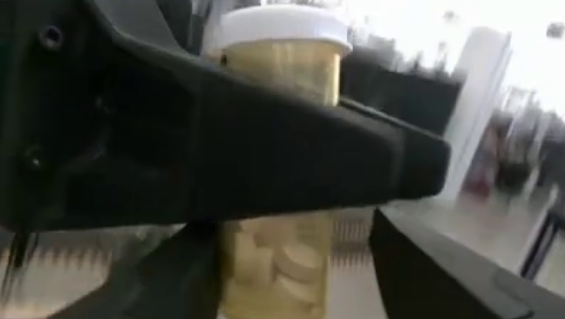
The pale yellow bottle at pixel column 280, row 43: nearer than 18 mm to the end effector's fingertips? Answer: No.
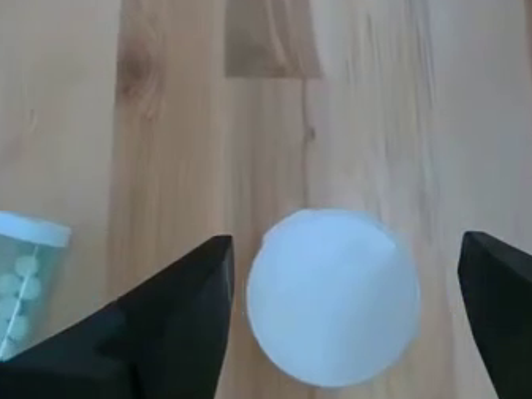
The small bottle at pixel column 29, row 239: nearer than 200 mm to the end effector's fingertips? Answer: Yes.
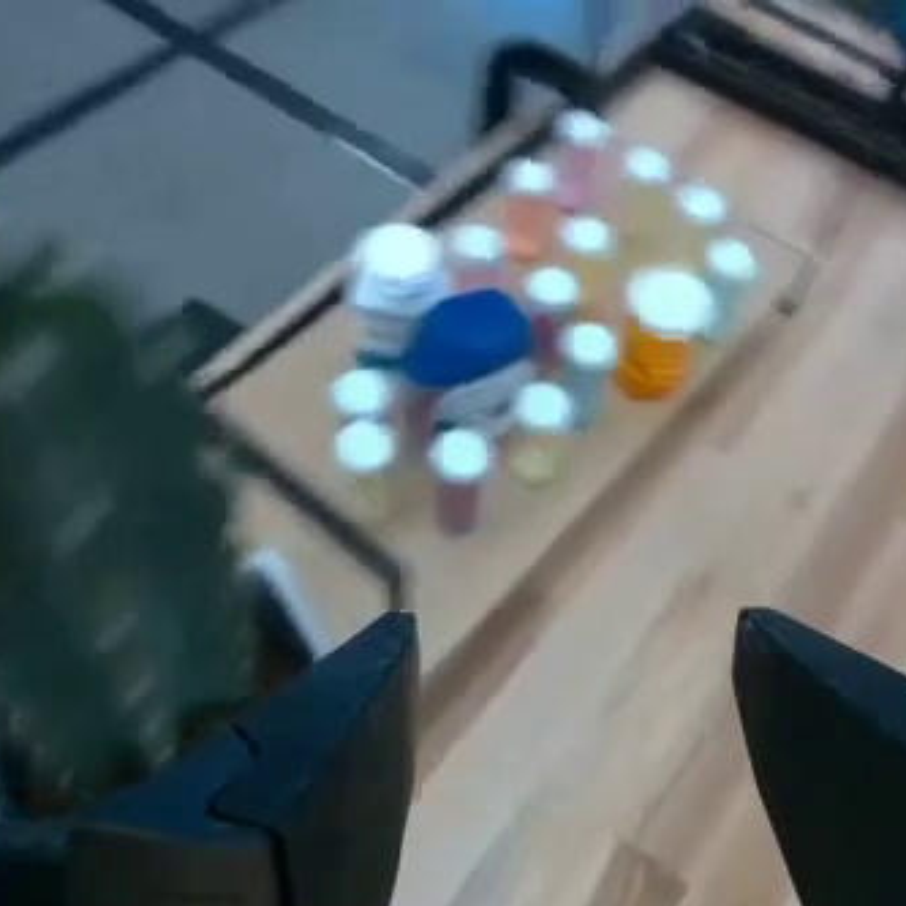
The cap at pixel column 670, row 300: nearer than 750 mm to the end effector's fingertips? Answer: Yes.
